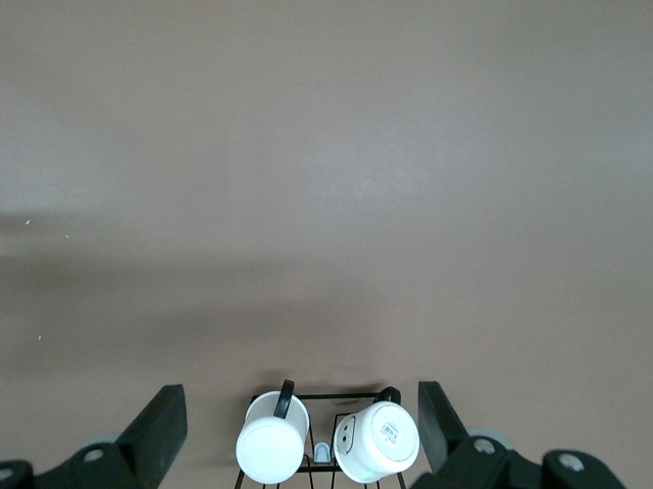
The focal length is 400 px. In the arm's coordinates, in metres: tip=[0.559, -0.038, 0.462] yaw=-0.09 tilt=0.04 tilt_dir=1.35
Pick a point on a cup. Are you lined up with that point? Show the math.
Cup: pixel (270, 442)
Where the gripper would land: (318, 260)
Offset right in the picture ≈ -0.061 m
Offset up in the picture ≈ -0.215 m
Picture right, in the arm's axes = (cos(yaw), sin(yaw)) = (cos(-0.09), sin(-0.09)) = (0.996, -0.090)
Picture up, in the arm's axes = (-sin(yaw), cos(yaw)) = (0.090, 0.996)
Move = offset right × picture right + offset up × picture up = -0.061 × (0.996, -0.090) + (-0.215) × (0.090, 0.996) = (-0.080, -0.209) m
New position = tip + move = (0.559, -0.038) + (-0.080, -0.209) = (0.479, -0.247) m
Length of the move = √((-0.080)² + (-0.209)²) = 0.224 m
Lined up (within 0.02 m)? 0.224 ≥ 0.02, so no
